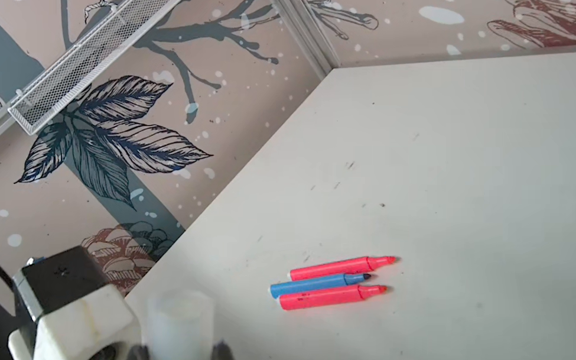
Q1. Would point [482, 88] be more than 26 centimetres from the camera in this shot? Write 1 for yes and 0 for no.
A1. 1

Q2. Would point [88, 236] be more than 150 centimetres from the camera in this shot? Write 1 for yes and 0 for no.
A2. 0

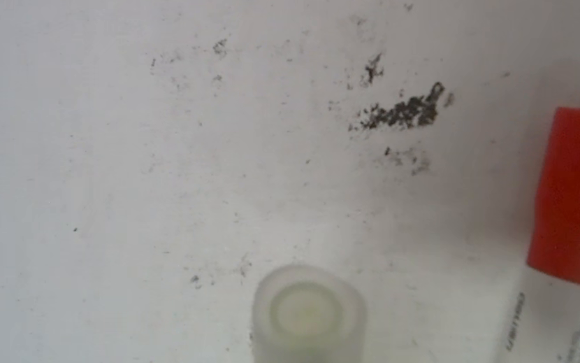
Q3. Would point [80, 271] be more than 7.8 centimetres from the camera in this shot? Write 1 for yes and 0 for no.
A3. 1

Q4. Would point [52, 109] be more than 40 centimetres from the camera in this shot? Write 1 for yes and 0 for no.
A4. 0

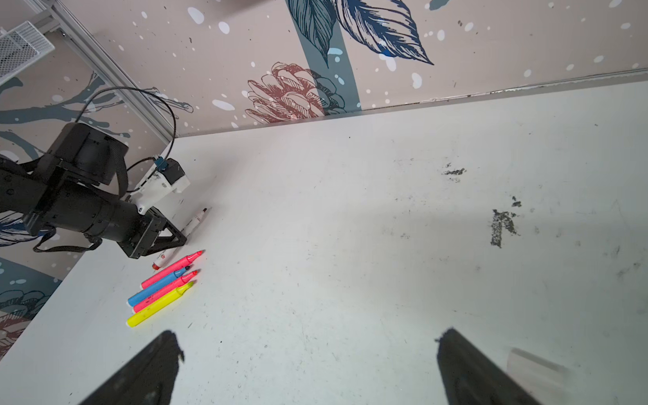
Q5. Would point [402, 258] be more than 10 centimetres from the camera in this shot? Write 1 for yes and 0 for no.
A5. 1

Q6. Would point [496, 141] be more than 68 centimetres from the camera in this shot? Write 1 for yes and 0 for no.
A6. 0

